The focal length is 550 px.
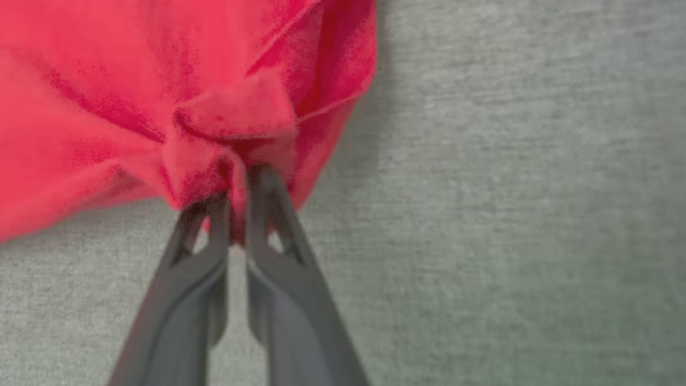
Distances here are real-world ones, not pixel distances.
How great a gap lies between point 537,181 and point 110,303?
0.360ft

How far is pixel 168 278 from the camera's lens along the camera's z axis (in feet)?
0.255

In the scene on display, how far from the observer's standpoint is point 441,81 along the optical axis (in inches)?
4.98

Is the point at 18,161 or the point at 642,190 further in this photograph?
the point at 18,161

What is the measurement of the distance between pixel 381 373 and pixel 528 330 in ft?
0.103

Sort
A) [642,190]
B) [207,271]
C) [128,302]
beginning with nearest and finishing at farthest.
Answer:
[207,271] → [642,190] → [128,302]

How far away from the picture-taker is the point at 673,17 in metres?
0.118

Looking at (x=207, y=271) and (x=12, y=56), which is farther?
(x=12, y=56)

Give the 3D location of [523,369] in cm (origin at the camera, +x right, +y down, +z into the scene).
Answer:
(3.5, 3.5, 12.0)

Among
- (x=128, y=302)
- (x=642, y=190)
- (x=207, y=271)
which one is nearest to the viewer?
(x=207, y=271)

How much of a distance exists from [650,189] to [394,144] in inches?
1.95

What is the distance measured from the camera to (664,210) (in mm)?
116

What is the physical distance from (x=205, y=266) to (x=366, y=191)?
5.6cm

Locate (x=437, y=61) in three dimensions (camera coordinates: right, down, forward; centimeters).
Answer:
(2.1, -3.0, 12.7)

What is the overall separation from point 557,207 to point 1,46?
159mm

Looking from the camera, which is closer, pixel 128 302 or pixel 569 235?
pixel 569 235

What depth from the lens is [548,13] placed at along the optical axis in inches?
4.84

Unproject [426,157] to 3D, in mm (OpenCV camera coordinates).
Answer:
(18, -8, 126)

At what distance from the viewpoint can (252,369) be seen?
0.133 m

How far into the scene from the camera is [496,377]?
0.397 ft

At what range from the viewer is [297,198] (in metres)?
0.123

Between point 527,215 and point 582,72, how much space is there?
0.031m

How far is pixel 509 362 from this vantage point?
0.120 meters
